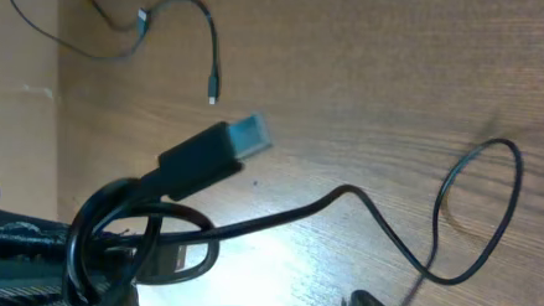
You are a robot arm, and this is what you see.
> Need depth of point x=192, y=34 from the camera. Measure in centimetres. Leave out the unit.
46.7
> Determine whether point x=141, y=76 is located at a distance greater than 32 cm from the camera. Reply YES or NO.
YES
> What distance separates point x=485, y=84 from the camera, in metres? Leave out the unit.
0.262
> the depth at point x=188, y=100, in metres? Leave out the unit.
0.482
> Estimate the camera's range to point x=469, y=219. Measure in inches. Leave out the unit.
10.7
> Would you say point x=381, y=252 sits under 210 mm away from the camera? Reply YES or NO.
NO
